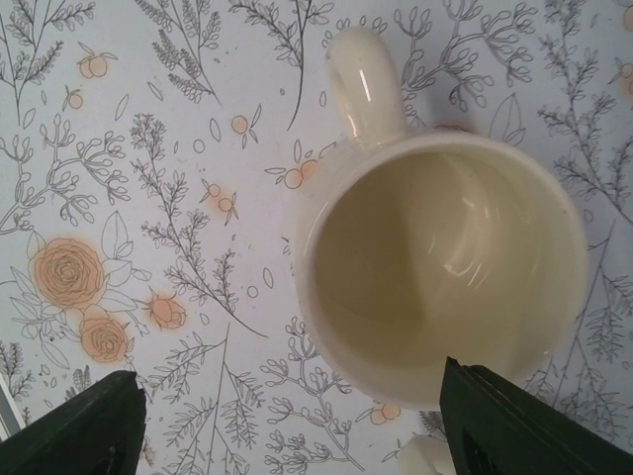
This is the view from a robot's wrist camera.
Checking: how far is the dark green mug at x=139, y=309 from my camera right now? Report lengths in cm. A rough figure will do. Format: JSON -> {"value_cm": null}
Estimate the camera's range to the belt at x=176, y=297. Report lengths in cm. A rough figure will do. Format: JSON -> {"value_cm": null}
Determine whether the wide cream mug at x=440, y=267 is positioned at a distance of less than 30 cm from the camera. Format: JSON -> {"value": true}
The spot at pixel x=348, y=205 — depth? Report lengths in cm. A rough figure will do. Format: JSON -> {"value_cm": 21}
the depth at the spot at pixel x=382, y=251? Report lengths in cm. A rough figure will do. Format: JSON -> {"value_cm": 22}
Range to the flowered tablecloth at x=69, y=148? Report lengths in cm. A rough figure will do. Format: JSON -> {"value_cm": 21}
